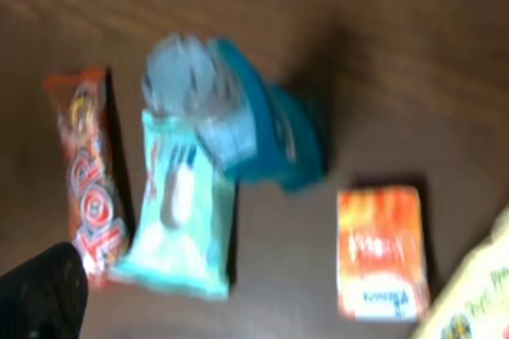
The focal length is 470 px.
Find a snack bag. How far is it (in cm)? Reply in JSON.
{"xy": [384, 295], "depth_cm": 27.6}
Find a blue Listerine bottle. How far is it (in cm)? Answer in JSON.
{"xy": [204, 88], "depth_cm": 18.1}
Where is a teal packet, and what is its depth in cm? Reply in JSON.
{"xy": [173, 262], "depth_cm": 30.9}
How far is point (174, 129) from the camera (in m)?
0.34
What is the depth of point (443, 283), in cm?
29.4
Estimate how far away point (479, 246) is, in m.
0.28
